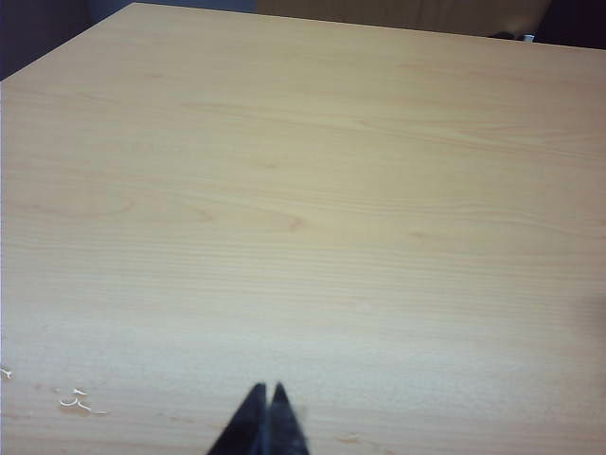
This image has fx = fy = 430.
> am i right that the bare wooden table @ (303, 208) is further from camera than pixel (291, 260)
yes
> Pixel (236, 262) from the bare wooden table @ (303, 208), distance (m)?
I get 0.083 m.
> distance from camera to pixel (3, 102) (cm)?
That's 46.1 cm.
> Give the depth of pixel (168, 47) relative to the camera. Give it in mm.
Looks like 644 mm.
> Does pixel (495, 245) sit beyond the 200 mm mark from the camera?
yes
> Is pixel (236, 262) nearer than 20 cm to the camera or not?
no
